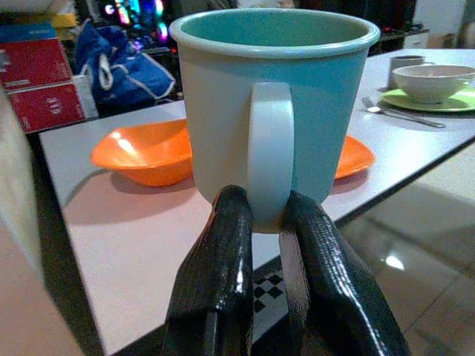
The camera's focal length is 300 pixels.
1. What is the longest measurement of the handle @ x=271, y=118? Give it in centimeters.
Somewhere around 4.8cm.
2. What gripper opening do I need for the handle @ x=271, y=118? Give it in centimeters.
Maybe 1.3cm.
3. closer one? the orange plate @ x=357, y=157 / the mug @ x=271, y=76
The mug, it seems.
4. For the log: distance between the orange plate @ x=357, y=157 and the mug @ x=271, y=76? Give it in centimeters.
Just about 36.7cm.
